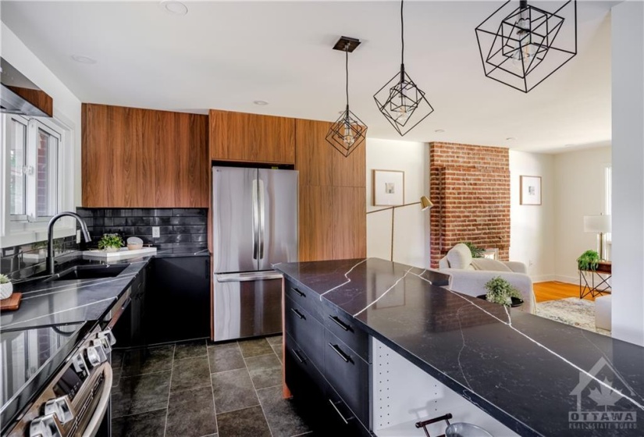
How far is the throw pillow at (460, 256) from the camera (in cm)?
407.0
